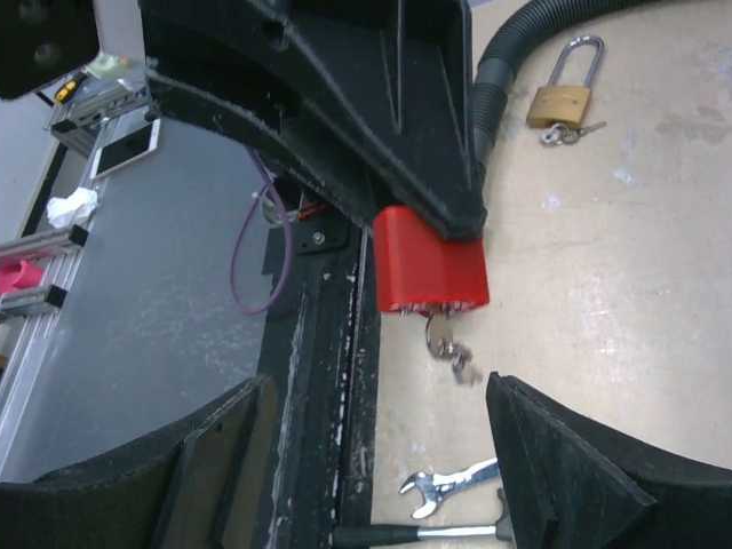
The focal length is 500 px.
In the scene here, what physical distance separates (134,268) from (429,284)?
27.29 inches

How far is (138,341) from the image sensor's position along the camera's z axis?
2.175ft

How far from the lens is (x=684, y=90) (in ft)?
1.544

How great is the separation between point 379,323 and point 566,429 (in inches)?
16.70

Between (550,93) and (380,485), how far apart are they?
433mm

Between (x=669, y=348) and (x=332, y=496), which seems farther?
(x=332, y=496)

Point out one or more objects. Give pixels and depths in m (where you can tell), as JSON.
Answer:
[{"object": "brass padlock", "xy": [563, 98], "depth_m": 0.513}, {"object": "key", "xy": [443, 339]}, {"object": "red lock", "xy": [428, 263], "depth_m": 0.147}]

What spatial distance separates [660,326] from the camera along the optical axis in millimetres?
390

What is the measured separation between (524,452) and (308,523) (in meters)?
0.398

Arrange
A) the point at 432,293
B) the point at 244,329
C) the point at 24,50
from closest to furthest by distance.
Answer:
the point at 432,293 → the point at 24,50 → the point at 244,329

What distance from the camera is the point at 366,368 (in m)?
0.498

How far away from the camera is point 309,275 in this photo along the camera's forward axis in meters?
0.579

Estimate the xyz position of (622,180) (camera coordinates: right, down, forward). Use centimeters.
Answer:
(24.4, -9.0, 46.0)

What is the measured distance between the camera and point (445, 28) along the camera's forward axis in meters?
0.167

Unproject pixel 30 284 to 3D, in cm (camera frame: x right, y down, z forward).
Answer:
(-55.7, 1.6, 84.3)

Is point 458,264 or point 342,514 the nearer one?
point 458,264

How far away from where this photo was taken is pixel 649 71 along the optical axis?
49.8 centimetres

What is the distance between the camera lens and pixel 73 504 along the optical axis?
5.5 cm
